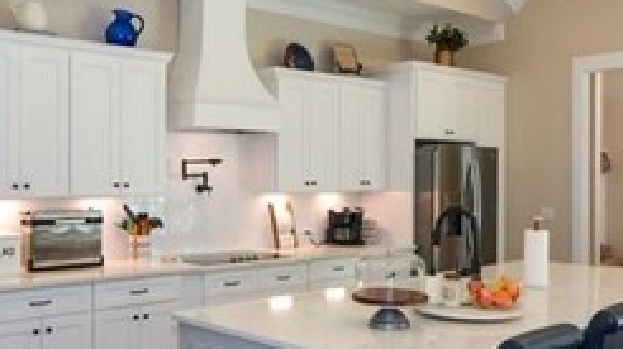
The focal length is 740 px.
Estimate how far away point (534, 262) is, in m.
3.641
